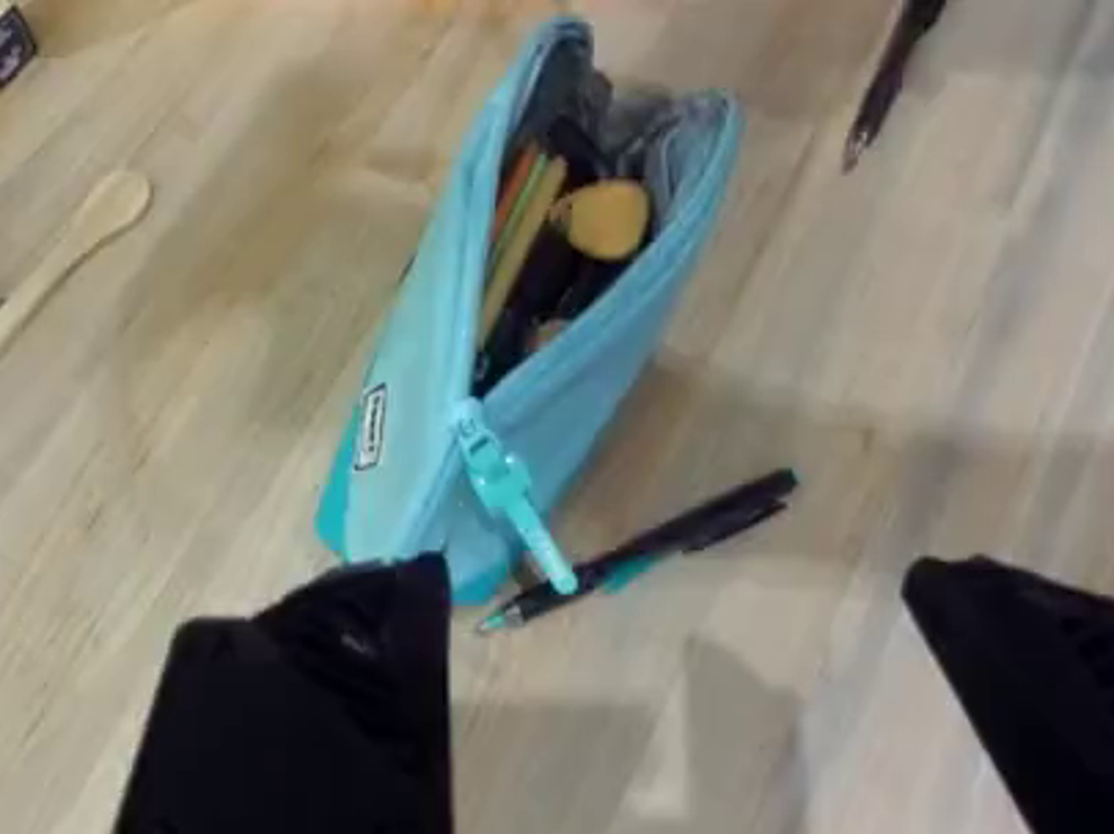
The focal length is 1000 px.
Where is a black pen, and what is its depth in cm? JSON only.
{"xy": [752, 505], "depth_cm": 40.8}
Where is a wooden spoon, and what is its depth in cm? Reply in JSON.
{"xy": [111, 210], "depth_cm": 44.6}
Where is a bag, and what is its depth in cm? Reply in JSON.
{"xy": [457, 463], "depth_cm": 32.7}
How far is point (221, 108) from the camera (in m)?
0.466
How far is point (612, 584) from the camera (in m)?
0.402
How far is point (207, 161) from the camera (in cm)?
45.8
